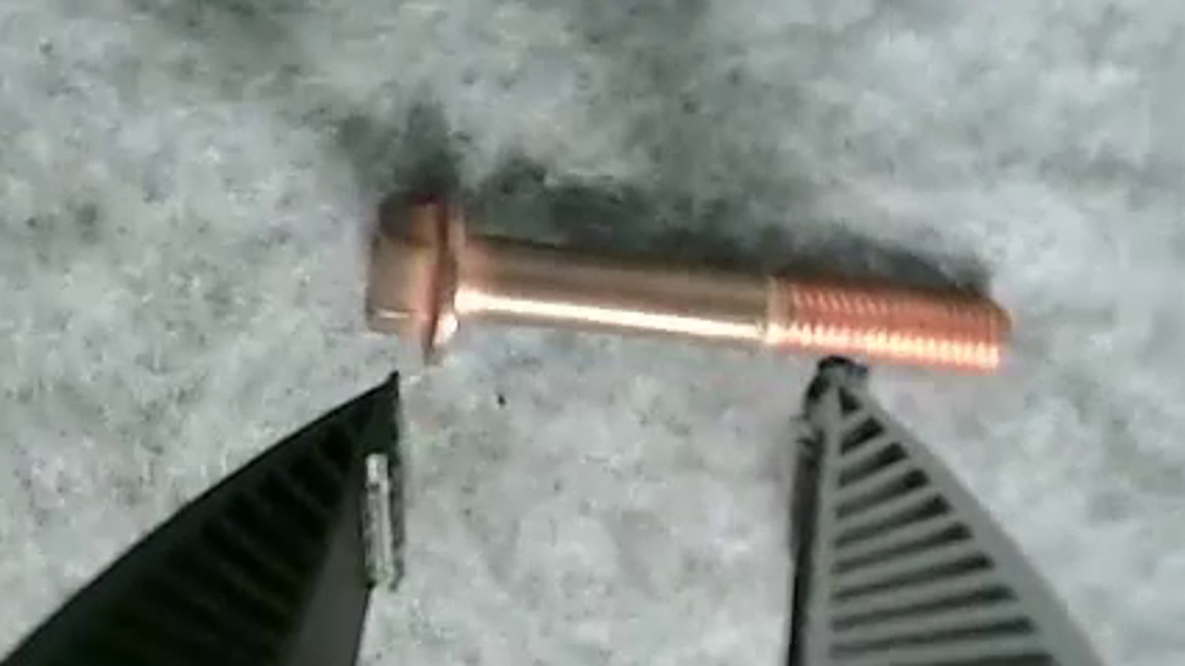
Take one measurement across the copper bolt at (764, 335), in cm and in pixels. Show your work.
True span ~ 7.9 cm
Endpoints: (370, 267), (977, 372)
Span in the image = sqrt((977 - 370)**2 + (372 - 267)**2) = 616 px
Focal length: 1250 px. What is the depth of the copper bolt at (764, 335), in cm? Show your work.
Distance = focal length * true span / span in the image = 1250 * 7.9 / 616 = 16.0 cm
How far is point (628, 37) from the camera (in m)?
0.153
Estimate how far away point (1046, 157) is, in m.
0.158
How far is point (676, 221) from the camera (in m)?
0.163
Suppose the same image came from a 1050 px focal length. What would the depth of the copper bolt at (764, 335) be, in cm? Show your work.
Distance = focal length * true span / span in the image = 1050 * 7.9 / 616 = 13.5 cm
